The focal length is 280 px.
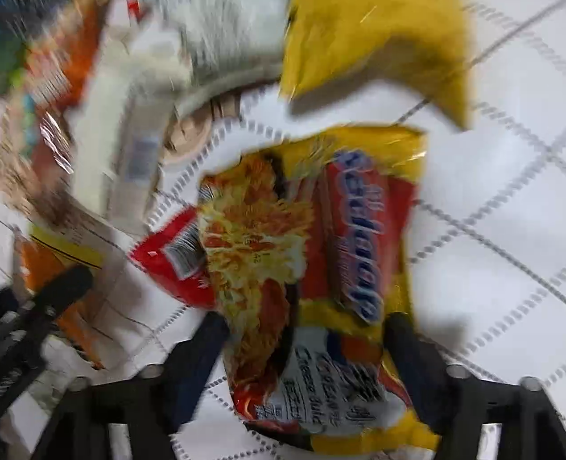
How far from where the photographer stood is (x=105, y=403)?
0.172 ft

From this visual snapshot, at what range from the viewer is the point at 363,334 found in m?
0.089

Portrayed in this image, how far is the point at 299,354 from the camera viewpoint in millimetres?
92

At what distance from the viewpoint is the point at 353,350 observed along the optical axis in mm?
88

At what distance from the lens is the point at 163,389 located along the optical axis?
0.200 feet
